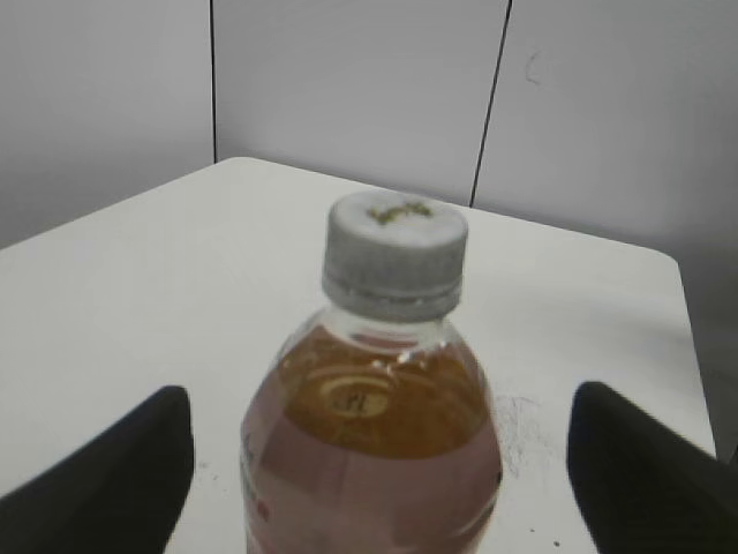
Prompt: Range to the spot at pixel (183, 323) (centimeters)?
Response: 42.7 cm

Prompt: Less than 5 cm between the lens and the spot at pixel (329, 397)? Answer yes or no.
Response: no

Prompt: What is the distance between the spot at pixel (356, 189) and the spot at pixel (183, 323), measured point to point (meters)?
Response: 0.375 m

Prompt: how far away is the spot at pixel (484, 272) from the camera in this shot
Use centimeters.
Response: 54.5 cm

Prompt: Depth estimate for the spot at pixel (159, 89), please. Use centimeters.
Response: 74.3 cm

